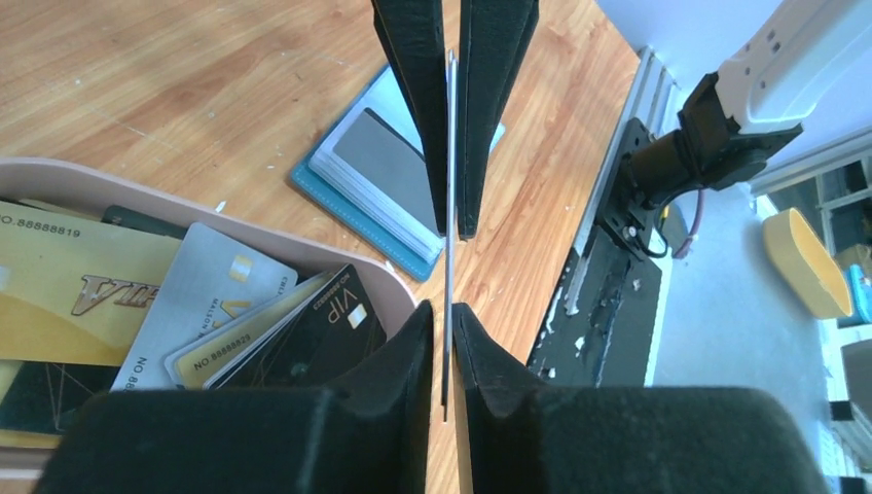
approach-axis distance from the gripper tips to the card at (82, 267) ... 0.017 m
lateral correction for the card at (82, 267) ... left
